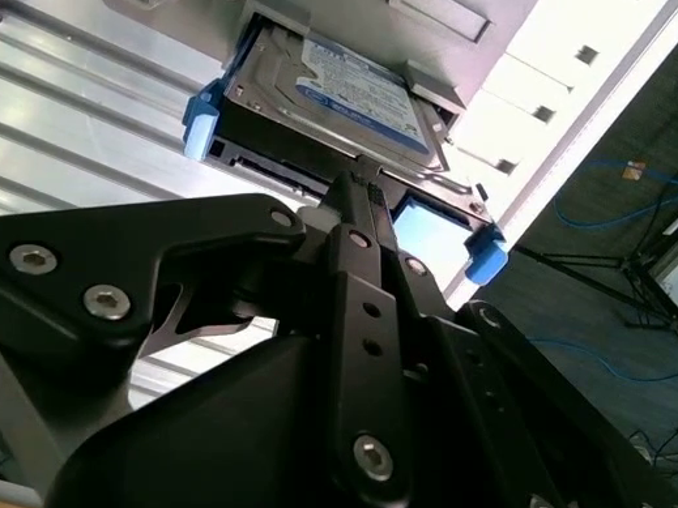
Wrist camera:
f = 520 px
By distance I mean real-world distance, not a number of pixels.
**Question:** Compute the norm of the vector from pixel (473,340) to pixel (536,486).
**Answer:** 3.2 cm.

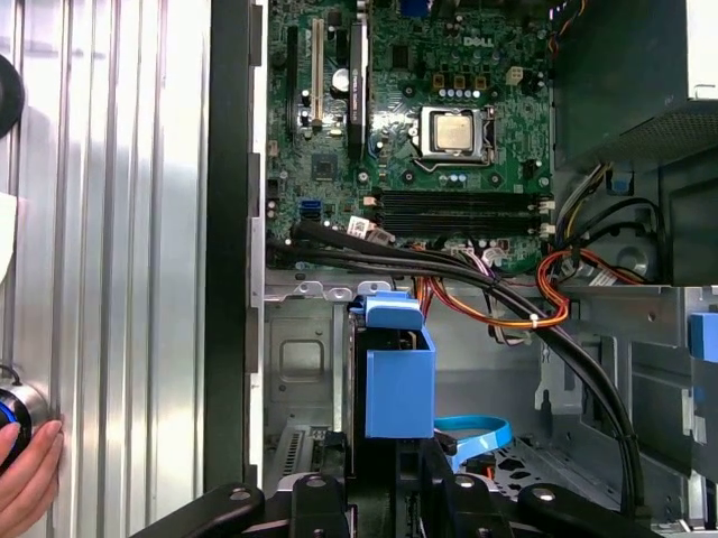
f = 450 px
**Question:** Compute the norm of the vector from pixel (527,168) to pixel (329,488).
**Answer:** 33.9 cm.

